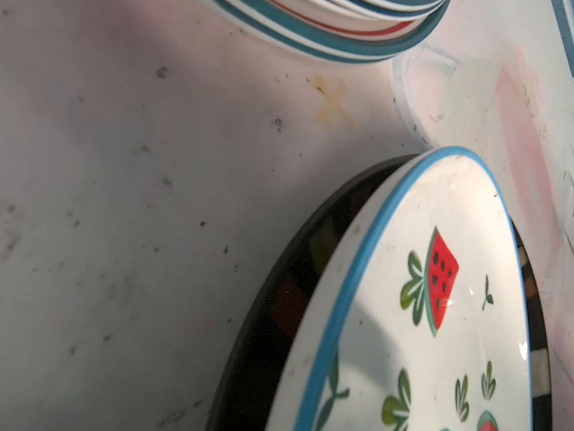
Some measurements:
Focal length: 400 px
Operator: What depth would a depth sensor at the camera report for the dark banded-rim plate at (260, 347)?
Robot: Roughly 9.6 cm.
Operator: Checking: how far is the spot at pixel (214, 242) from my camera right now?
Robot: I'd say 11.9 cm.
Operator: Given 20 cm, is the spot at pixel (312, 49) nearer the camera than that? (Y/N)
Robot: Y
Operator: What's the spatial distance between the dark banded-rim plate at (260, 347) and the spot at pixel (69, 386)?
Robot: I'd say 4.1 cm.
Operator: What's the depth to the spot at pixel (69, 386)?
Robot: About 9.6 cm.
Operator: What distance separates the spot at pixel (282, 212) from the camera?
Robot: Close to 13.5 cm.
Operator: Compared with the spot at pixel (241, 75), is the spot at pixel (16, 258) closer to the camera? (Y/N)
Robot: Y
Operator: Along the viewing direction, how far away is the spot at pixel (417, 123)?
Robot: About 19.0 cm from the camera.
